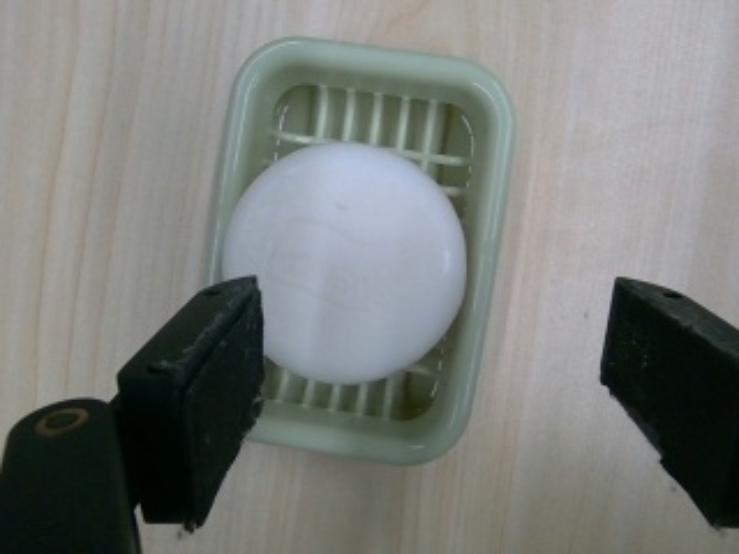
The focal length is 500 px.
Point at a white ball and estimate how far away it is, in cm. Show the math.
Location: (347, 238)
Edge pixels: (293, 153), (403, 367)
Size in the image = sqrt((403 - 293)^2 + (367 - 153)^2) = 241 px
Physical size: about 6.2 cm
Depth = focal length * physical size / size in the image = 500 * 6.2 / 241 = 12.9 cm
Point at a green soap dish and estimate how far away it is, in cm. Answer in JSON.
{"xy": [324, 91], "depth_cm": 15.9}
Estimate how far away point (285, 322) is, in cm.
12.9
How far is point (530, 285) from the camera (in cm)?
17.9
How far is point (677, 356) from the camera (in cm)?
7.9
